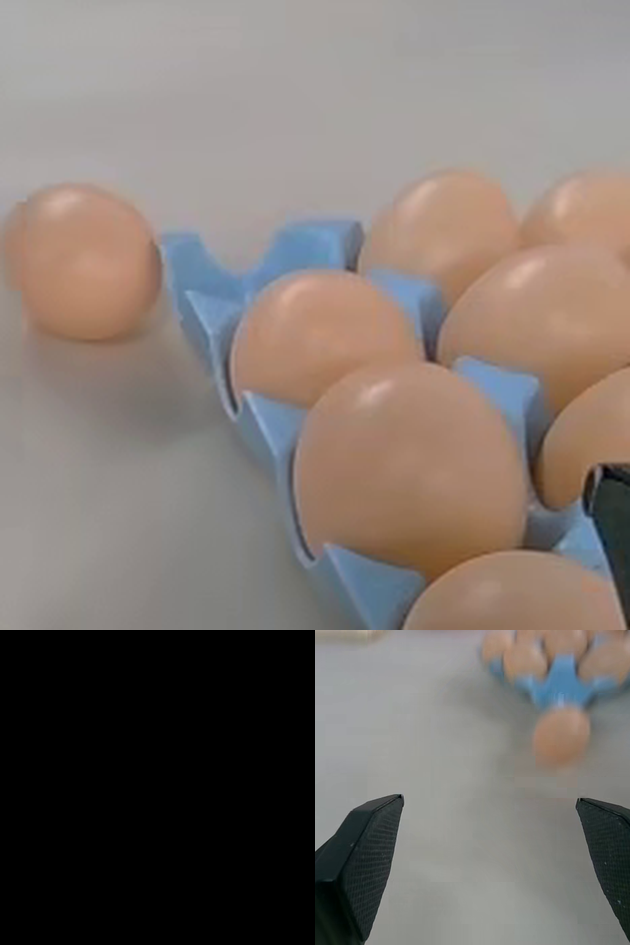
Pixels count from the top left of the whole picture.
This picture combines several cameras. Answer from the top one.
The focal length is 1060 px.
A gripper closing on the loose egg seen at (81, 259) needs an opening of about 4 cm.
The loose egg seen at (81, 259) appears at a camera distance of 28 cm.
